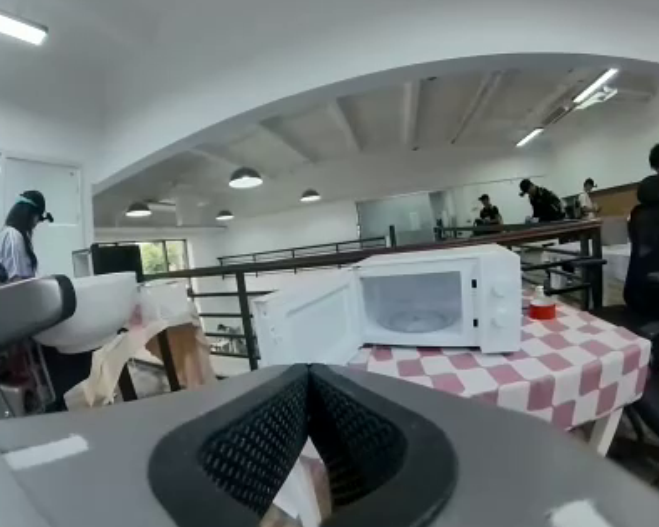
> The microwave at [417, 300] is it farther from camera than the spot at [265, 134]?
no
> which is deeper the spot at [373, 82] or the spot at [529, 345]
spot at [373, 82]
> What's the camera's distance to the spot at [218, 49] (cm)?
165
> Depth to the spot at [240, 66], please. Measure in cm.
162
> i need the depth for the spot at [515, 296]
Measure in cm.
53
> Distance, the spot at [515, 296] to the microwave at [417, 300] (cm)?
42
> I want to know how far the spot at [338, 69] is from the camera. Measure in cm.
145
